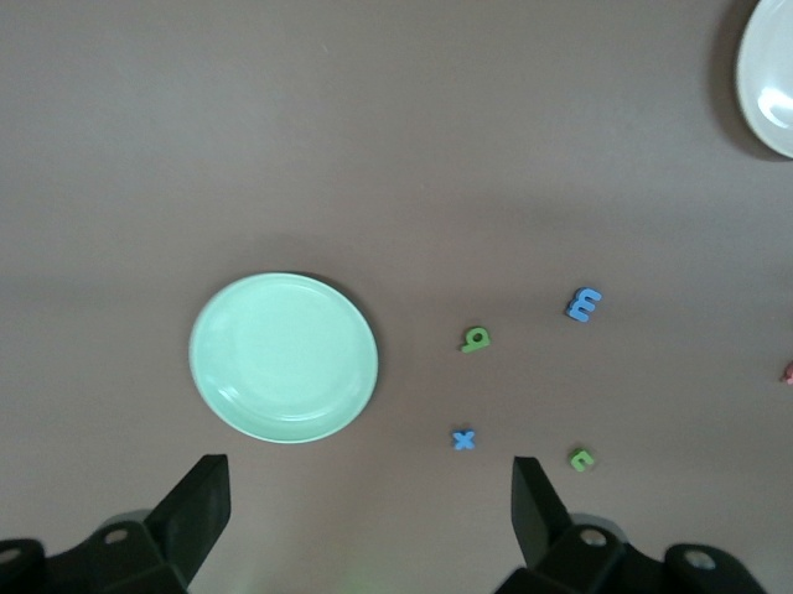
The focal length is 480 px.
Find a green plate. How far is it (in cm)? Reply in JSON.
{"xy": [281, 347], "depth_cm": 53.8}
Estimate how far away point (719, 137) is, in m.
0.497
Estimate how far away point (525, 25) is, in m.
0.460
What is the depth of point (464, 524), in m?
0.621
